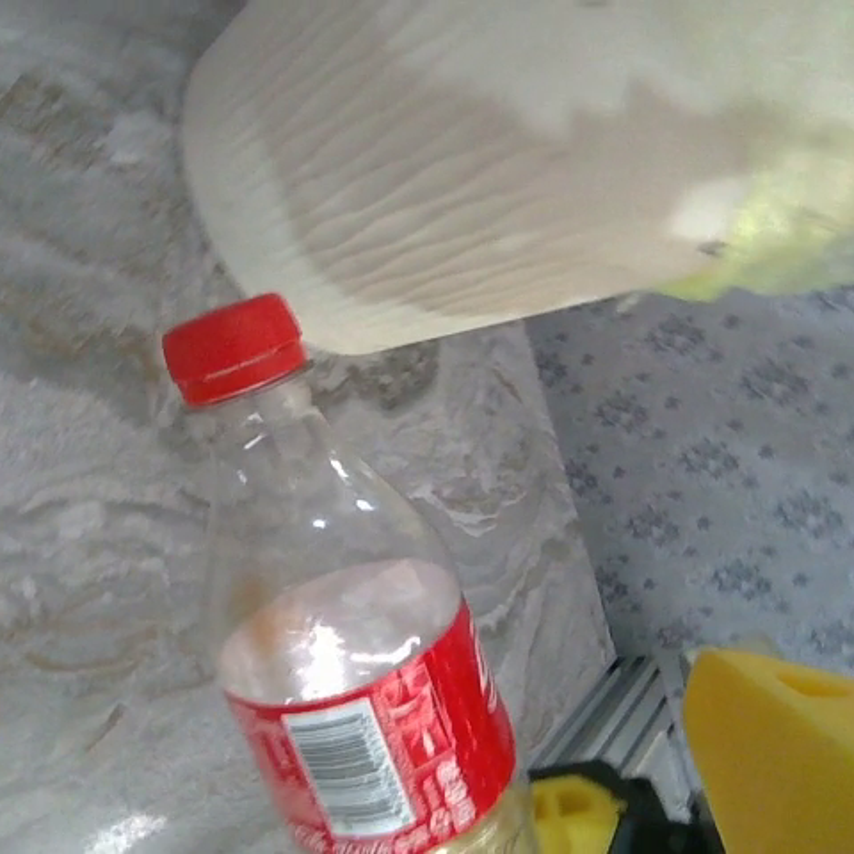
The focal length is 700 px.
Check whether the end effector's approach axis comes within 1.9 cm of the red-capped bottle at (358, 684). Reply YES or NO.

NO

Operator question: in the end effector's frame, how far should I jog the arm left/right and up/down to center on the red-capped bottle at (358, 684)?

0.5 cm to the right and 4.0 cm down

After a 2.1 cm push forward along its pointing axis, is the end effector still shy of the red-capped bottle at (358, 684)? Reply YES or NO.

YES

